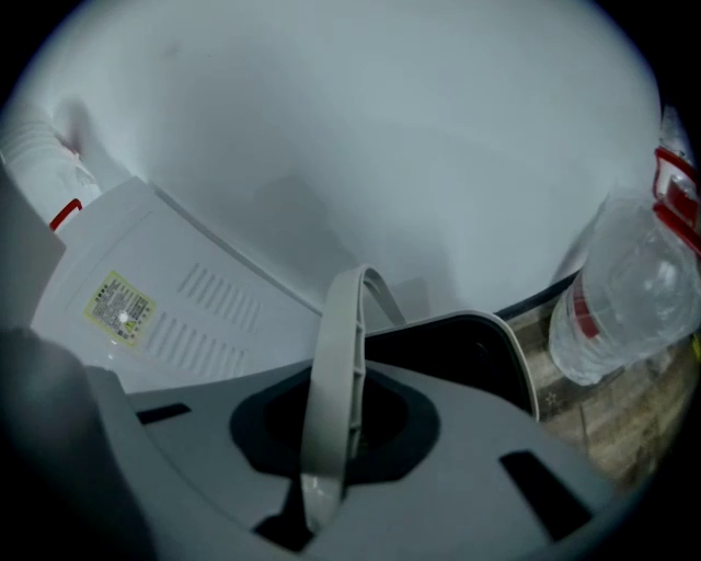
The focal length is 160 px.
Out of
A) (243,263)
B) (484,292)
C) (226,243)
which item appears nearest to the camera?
(226,243)

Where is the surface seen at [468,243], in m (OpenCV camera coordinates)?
(0.176, -0.052, 0.207)

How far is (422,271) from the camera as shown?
9.88 inches

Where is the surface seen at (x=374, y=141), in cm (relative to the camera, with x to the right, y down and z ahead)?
(2.5, -12.7, 12.6)

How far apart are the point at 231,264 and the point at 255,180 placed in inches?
5.62

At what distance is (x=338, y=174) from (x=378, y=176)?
40 millimetres

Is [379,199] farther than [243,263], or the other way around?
[243,263]

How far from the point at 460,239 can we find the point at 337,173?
0.183 metres

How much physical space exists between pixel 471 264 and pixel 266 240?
0.317 meters

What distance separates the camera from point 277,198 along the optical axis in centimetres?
16.8

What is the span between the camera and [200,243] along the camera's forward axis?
194 millimetres

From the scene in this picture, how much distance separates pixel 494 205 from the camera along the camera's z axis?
0.522 ft

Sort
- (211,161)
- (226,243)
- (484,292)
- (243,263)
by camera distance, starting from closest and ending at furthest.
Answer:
(211,161), (226,243), (243,263), (484,292)

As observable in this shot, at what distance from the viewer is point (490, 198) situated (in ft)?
0.506

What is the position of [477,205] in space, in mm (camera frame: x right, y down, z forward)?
(160, -92, 163)

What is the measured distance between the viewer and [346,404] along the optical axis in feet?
0.220

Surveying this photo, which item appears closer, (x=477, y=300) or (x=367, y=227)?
(x=367, y=227)

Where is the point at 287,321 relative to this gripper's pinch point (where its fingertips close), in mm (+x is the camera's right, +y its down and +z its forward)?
(-101, 23, 182)

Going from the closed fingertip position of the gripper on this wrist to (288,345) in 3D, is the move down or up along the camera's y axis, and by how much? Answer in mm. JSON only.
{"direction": "down", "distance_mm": 63}

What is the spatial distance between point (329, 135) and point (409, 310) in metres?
0.330

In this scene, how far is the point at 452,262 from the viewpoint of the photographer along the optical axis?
23.4cm

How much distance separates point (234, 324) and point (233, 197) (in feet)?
0.554

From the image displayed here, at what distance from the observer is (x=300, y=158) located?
137mm

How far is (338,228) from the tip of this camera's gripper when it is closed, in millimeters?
148

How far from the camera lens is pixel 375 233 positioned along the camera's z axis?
20.2 cm

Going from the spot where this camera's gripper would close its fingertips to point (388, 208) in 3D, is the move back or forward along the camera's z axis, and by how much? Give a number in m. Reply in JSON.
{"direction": "forward", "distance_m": 0.070}

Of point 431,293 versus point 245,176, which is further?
point 431,293
